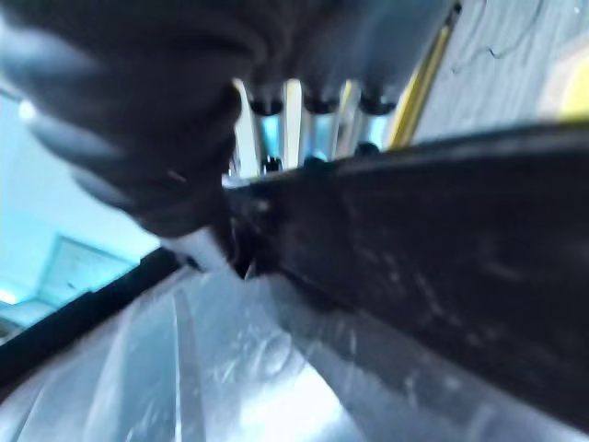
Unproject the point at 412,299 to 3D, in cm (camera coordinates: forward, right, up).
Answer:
(6.6, 3.0, -1.5)

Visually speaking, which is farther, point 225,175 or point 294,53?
point 225,175

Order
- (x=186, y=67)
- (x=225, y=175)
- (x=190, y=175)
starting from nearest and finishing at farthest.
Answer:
(x=186, y=67), (x=190, y=175), (x=225, y=175)

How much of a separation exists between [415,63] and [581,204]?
0.207ft

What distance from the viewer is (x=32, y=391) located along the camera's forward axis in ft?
0.504

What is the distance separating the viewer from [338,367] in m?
0.077

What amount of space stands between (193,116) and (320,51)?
3.4 centimetres

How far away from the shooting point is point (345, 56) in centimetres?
7.2

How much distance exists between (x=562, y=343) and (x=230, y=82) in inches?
3.05

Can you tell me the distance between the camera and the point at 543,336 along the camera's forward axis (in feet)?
0.159

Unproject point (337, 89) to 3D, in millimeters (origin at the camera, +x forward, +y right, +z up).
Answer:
(85, 17, 43)

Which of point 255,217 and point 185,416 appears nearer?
point 185,416

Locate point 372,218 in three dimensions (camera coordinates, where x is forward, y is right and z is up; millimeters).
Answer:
(60, 19, 3)

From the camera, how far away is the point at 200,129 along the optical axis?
2.54 inches

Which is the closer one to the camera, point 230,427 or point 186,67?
point 186,67

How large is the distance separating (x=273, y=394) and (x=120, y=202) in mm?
70

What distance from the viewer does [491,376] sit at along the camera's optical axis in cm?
6.1

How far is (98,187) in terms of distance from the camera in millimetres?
82

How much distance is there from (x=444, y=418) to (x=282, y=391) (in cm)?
3.9

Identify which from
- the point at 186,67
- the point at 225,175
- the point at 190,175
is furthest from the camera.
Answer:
the point at 225,175

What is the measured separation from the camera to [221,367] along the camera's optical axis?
0.303 ft

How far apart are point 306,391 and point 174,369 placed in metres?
0.050

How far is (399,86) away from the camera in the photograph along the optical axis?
0.281 ft
